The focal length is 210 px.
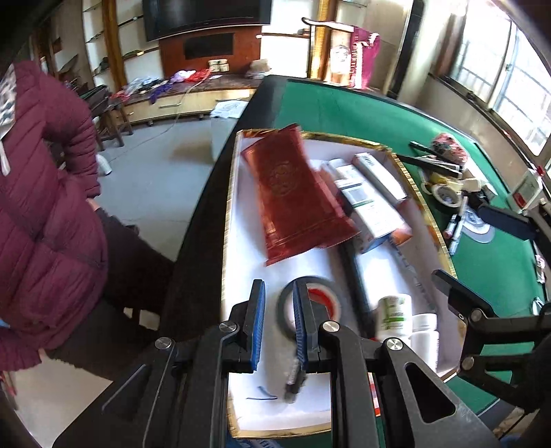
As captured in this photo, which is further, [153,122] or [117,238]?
[153,122]

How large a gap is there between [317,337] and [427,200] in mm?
322

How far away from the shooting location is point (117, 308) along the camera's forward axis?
1.156 feet

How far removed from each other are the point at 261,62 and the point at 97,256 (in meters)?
1.960

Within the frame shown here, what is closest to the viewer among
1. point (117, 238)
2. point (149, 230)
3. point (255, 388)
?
point (255, 388)

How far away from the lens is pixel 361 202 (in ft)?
0.669

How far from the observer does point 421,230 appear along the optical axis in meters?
0.215

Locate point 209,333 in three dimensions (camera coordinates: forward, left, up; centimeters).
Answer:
(7.2, 2.6, -3.9)

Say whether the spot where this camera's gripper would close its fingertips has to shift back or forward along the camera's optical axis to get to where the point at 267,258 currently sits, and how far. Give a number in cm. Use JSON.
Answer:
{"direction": "forward", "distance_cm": 6.6}

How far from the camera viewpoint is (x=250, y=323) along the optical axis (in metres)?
0.079

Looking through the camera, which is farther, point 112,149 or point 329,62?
point 112,149

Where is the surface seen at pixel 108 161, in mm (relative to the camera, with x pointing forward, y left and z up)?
(1365, 1495, 641)

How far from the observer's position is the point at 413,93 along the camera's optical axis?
1311mm

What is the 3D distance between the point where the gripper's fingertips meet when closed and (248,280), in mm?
59

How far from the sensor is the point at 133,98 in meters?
1.411

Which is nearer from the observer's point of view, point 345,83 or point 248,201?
point 248,201

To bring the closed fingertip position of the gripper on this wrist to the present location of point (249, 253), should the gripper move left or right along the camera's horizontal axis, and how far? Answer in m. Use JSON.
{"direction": "left", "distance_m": 0.025}

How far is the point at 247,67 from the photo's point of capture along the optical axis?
5.192 feet

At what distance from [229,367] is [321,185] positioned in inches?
6.51

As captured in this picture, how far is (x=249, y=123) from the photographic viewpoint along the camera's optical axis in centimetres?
34.4

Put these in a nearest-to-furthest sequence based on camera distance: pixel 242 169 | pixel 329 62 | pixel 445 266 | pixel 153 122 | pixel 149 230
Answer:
pixel 445 266 → pixel 242 169 → pixel 329 62 → pixel 149 230 → pixel 153 122

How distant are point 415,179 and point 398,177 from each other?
92 millimetres

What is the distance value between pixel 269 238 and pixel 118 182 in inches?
63.33

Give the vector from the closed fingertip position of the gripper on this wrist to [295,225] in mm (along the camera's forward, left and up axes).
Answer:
(57, -18, 41)

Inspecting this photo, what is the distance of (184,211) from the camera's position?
44.10 inches

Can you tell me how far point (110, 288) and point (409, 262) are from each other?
52.7 centimetres

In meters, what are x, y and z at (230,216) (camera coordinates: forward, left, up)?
(0.170, 0.038, 0.013)
